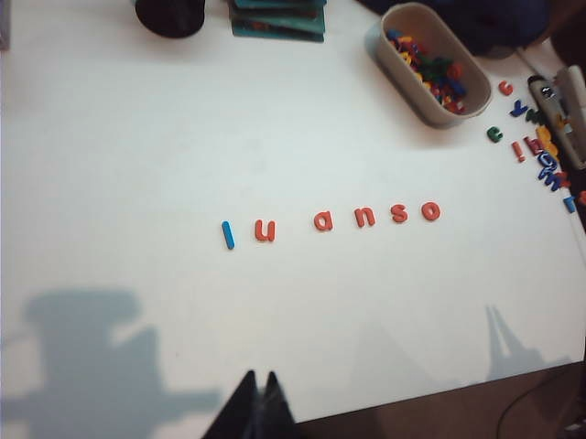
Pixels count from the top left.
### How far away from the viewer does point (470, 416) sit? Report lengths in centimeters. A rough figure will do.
124 cm.

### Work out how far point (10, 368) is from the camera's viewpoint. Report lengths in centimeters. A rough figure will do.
36 cm.

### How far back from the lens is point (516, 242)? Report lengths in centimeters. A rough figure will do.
58 cm.

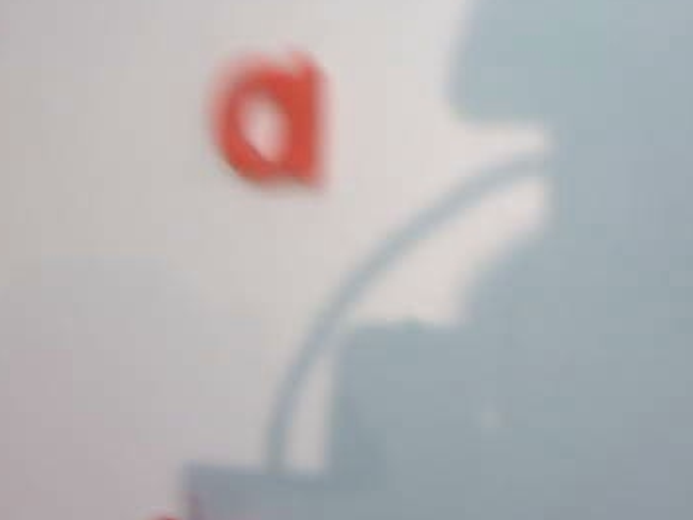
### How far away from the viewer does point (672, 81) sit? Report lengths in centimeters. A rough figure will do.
15 cm.

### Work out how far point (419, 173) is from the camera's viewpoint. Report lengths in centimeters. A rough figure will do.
17 cm.

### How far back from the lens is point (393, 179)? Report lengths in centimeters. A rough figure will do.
17 cm.

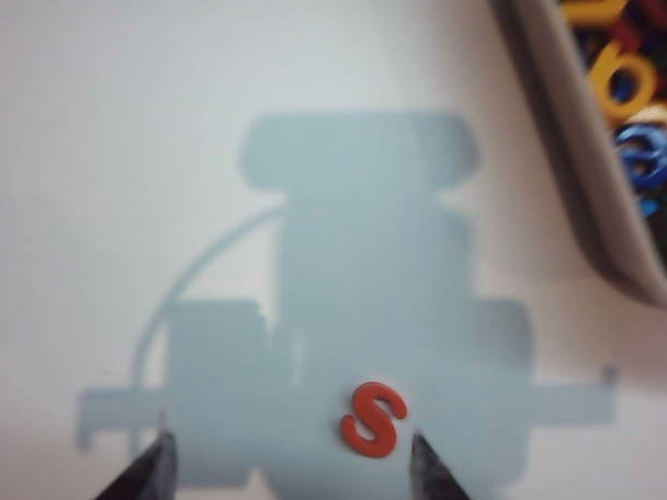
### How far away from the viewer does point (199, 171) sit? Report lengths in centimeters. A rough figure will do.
19 cm.

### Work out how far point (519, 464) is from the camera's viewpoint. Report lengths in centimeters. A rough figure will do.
18 cm.

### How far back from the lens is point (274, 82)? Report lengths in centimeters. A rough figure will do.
19 cm.

